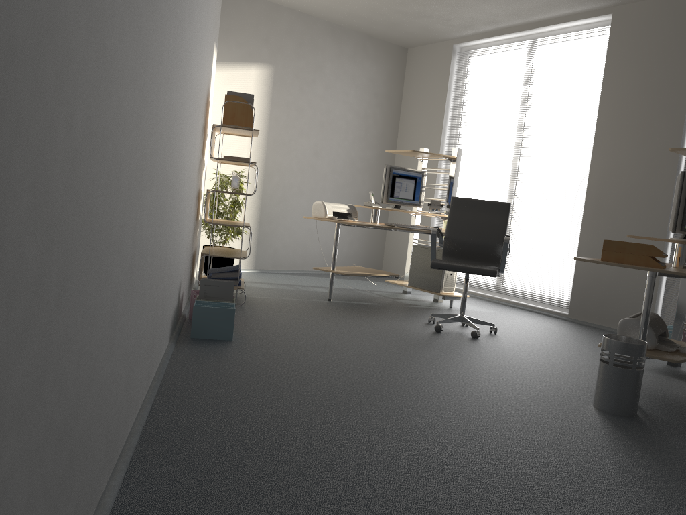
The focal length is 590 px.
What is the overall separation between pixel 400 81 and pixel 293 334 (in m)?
4.89

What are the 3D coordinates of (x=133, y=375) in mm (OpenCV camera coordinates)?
(-704, 396, 1999)

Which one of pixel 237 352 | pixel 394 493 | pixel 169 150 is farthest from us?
pixel 237 352

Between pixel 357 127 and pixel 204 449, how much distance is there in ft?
19.4

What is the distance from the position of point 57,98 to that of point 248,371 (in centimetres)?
223

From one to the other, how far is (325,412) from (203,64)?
8.04 feet

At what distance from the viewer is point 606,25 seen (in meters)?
5.76

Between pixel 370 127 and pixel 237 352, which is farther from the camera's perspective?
pixel 370 127

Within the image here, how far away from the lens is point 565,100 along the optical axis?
613cm

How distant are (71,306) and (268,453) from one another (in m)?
1.15

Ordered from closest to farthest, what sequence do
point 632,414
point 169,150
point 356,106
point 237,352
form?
point 169,150, point 632,414, point 237,352, point 356,106

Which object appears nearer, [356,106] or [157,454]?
[157,454]

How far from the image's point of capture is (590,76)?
19.1 ft

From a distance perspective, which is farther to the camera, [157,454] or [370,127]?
[370,127]

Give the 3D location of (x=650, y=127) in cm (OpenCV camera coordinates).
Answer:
(272, -115, 525)

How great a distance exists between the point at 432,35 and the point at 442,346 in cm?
445

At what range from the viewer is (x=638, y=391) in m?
2.93

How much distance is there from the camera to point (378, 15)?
6556 mm

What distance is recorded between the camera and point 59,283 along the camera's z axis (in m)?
1.01

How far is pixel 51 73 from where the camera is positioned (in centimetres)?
87

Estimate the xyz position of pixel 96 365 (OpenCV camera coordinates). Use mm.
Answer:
(-571, 249, 1374)

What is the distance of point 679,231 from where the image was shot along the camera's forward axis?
3.64 metres

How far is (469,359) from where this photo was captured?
3.75 m
